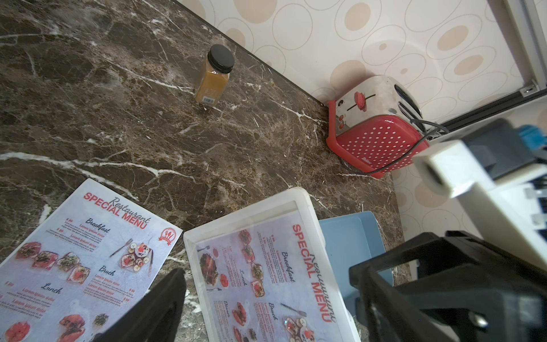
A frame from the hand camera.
[INFO] gripper lateral delta to the menu at 80,271 (metres): 0.225 left
[INFO] forward reach from the jaw tips to the menu at 80,271 (metres): 0.089
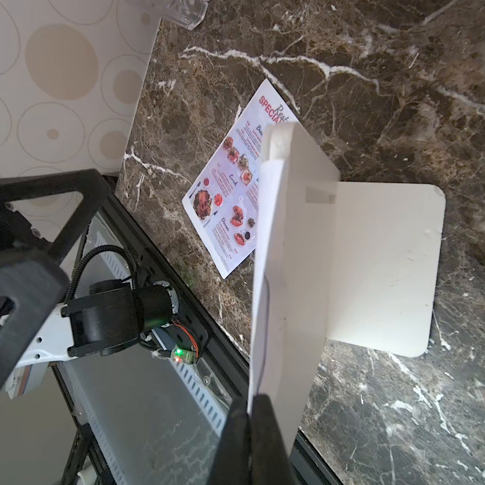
[INFO] gripper lateral delta to the whitish menu holder at 364,252 (metres): 0.109 right
[INFO] forward reach from the jaw tips to the whitish menu holder at 364,252 (metres): 0.198
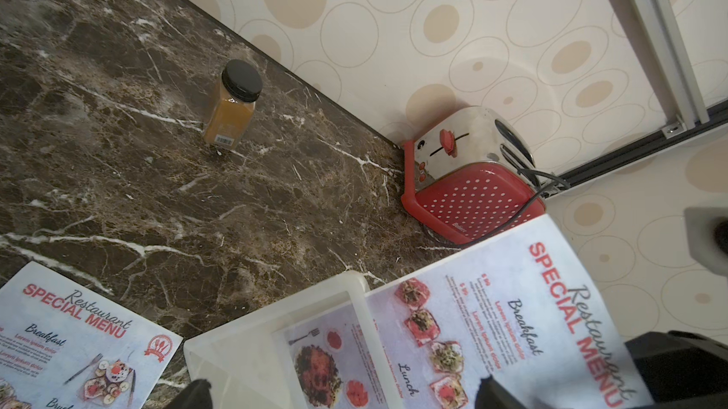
[INFO] gripper lateral delta to the menu at 53,363 (metres): 0.236 left
[INFO] forward reach from the jaw tips to the spice jar at 238,87 (metres): 0.283
